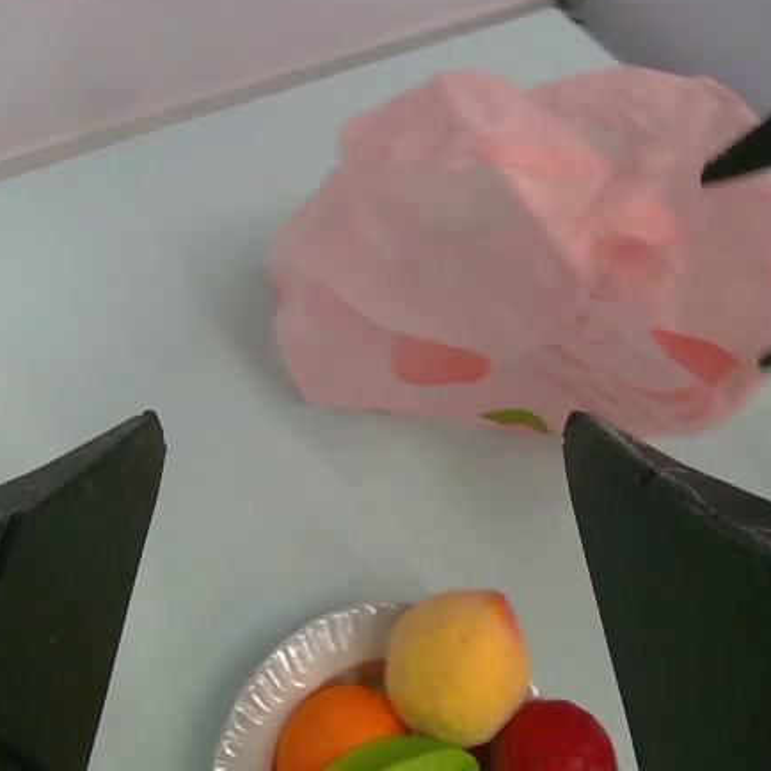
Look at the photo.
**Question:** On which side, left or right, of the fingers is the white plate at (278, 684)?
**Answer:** Left

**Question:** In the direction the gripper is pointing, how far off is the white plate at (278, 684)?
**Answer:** Approx. 0.9 in

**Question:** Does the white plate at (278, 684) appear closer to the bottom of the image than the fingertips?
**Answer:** Yes

